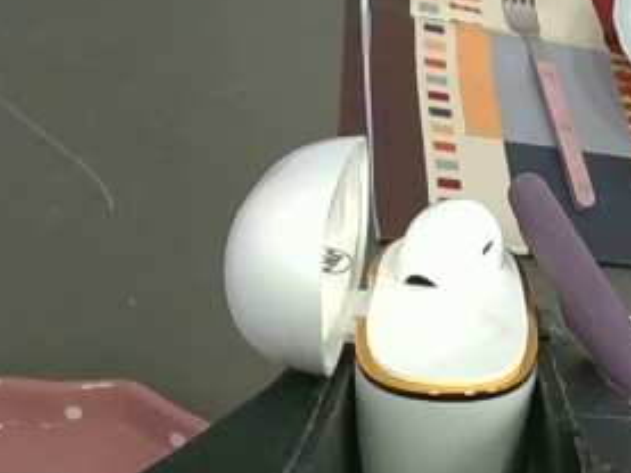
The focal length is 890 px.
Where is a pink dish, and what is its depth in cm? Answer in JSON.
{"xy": [87, 435], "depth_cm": 35.6}
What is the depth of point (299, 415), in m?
0.098
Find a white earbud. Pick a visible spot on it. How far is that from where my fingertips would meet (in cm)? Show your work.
Where the fingertips would meet: pixel (445, 334), depth ≈ 14.9 cm
White earbud: pixel (452, 246), depth ≈ 12.1 cm
Forward = object depth - fingertip depth = 12.1 - 14.9 = -2.8 cm
Right of the fingertips ≈ 0.1 cm
Down from the fingertips ≈ -1.5 cm
Total distance = √(forward² + right² + down²) = √((-2.8)² + 0.1² + (-1.5)²) = 3.2 cm
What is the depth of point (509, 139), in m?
0.544
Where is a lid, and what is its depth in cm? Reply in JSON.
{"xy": [299, 230], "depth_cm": 10.3}
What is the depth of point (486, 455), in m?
0.107
